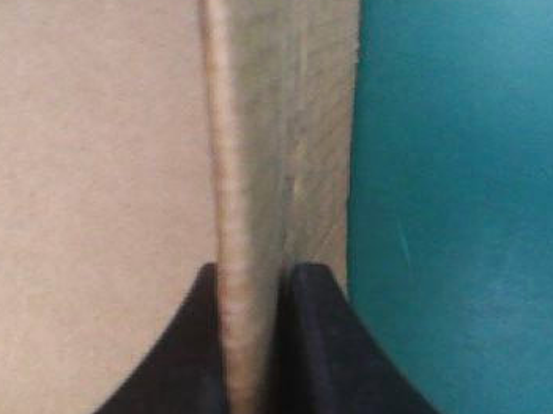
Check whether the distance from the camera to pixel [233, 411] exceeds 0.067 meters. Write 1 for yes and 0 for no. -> 1
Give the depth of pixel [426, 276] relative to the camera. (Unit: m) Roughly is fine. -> 0.19
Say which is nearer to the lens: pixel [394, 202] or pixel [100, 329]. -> pixel [394, 202]
